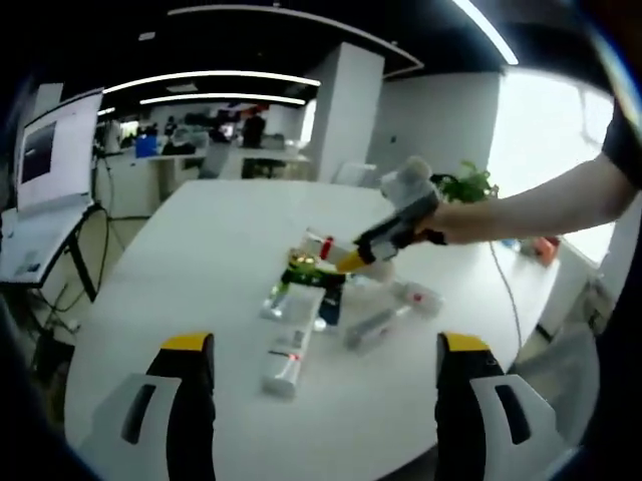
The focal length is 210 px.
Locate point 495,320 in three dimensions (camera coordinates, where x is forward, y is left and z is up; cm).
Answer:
(33.6, -37.5, -17.9)

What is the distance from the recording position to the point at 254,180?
1.046 metres

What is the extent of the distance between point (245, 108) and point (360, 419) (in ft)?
18.046

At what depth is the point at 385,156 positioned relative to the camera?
3.435 metres

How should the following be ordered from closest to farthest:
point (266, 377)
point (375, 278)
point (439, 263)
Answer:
point (266, 377), point (375, 278), point (439, 263)

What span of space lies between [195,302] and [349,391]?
0.859 ft

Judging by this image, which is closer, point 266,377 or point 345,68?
point 266,377

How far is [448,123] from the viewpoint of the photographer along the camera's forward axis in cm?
226.7

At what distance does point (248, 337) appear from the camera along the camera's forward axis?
0.835ft

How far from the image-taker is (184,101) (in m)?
3.491

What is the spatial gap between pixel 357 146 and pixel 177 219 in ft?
9.377

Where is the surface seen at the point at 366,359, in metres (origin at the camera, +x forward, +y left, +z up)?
(0.254, -0.055, -0.163)

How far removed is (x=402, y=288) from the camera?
0.386 m

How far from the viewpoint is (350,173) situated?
135.7cm

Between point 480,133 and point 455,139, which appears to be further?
point 455,139

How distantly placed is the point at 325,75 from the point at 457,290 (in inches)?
131.38

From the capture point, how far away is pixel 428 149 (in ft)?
8.707

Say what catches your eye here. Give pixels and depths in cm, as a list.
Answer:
- clustered products [301, 311]: 29.0 cm
